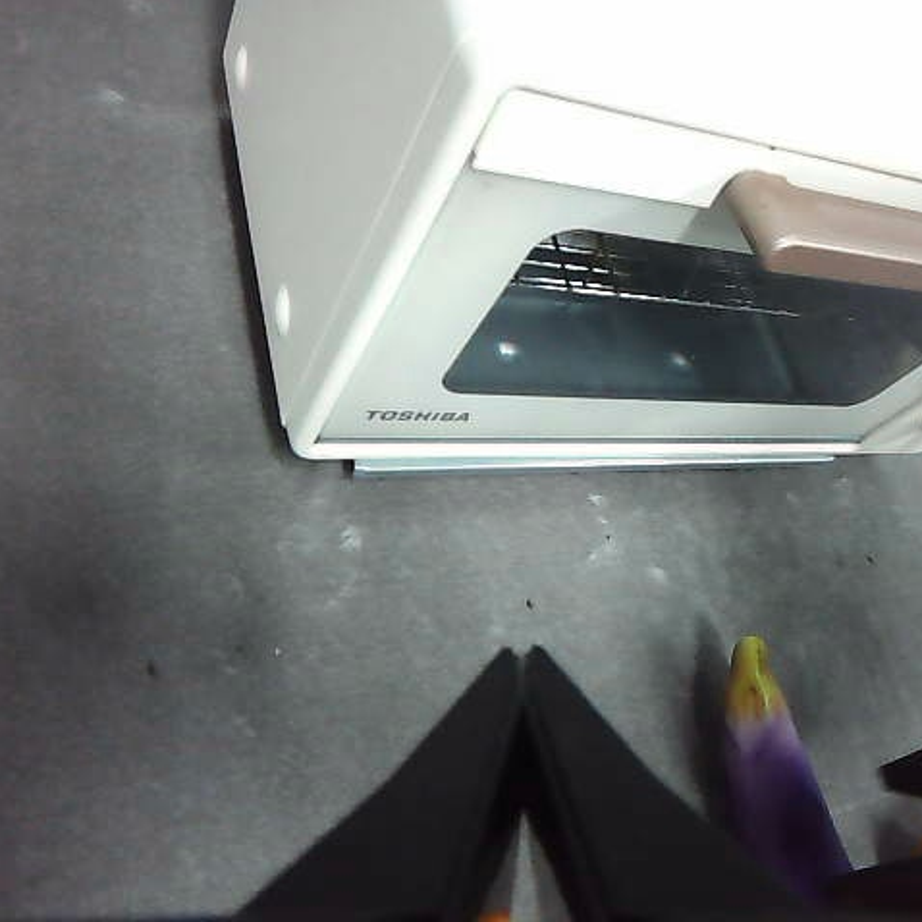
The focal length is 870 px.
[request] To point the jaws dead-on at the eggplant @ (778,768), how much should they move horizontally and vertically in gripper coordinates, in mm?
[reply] right 98 mm, down 162 mm
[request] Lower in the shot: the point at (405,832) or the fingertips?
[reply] the point at (405,832)
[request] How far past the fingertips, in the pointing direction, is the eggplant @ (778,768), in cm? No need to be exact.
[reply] 17 cm
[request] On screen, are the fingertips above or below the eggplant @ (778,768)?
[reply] above
